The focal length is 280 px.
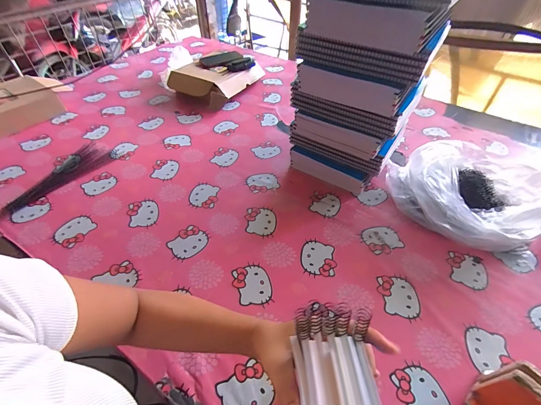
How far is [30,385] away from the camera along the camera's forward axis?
173mm

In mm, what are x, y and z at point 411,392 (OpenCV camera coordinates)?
(215, 290, 425)

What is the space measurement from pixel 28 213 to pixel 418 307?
0.864m

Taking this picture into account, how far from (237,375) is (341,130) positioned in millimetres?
526

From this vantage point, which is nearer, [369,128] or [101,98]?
[369,128]

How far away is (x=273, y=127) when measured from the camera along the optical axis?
0.917m

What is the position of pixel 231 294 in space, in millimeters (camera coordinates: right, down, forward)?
(-73, 173, 526)

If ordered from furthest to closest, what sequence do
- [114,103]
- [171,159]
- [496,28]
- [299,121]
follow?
[496,28] > [114,103] > [171,159] > [299,121]

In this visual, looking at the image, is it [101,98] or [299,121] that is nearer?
[299,121]

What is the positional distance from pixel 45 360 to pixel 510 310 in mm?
685

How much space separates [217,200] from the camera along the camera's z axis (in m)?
0.693

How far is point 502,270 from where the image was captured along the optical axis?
1.878 ft

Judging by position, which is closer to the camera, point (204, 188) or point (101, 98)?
point (204, 188)

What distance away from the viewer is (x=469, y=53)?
54.33 inches

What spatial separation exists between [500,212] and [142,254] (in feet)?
2.409

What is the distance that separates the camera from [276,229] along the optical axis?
2.073 feet

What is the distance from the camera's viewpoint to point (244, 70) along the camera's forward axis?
1081mm

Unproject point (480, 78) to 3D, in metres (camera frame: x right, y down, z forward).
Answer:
(1.082, -0.640, 1.439)

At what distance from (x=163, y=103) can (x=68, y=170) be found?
1.387 ft

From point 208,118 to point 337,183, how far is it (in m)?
0.514

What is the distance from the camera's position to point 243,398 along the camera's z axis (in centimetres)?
41.4

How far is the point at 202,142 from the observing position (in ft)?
2.831

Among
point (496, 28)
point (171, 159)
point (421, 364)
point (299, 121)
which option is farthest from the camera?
point (496, 28)
